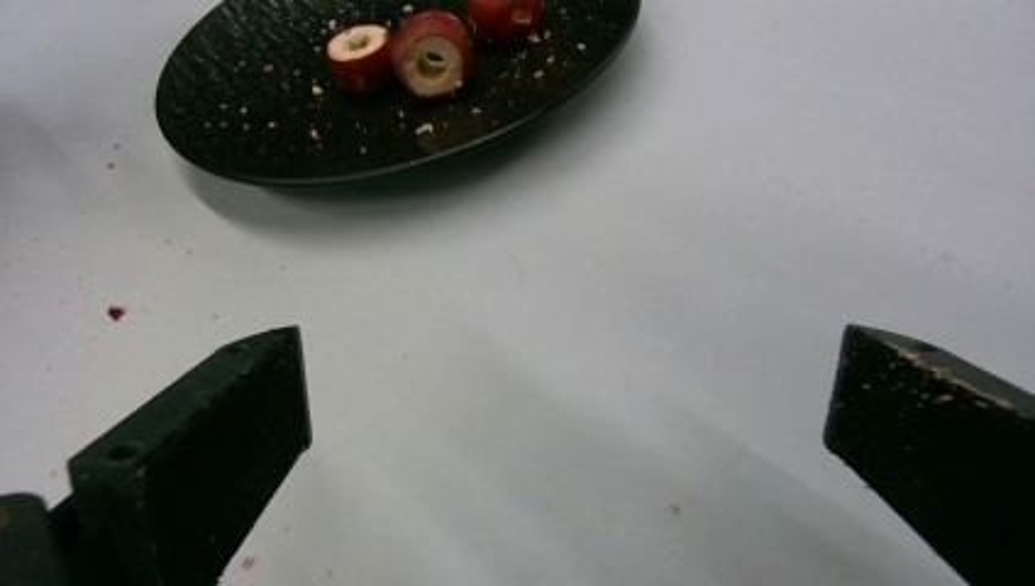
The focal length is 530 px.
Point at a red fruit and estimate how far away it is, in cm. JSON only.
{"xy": [433, 52], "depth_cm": 19.4}
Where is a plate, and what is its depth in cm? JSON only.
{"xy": [259, 118], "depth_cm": 21.3}
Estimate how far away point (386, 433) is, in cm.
14.1
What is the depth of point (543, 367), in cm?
14.5
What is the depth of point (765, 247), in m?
0.157
